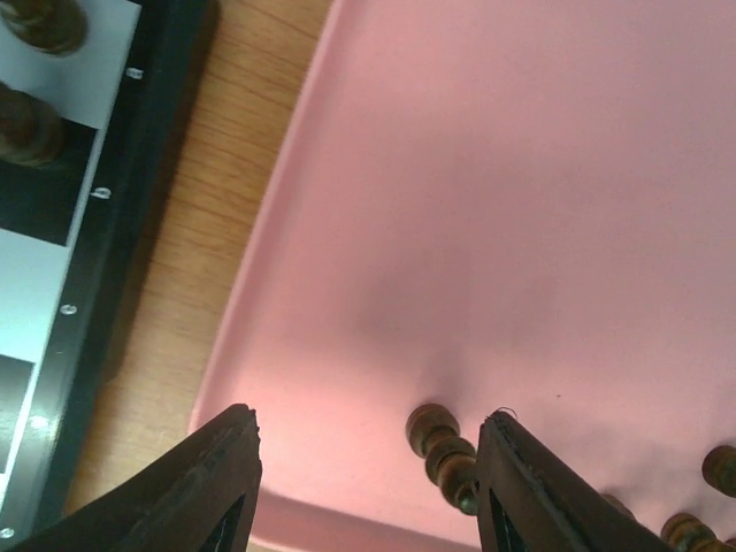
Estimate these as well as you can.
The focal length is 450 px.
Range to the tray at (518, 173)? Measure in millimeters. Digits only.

144

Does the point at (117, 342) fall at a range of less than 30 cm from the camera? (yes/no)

yes

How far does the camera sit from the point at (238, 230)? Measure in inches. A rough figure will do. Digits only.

5

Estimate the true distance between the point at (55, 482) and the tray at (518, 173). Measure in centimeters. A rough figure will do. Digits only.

16

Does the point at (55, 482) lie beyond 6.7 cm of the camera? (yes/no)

yes

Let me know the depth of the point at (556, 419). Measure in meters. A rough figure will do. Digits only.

0.15

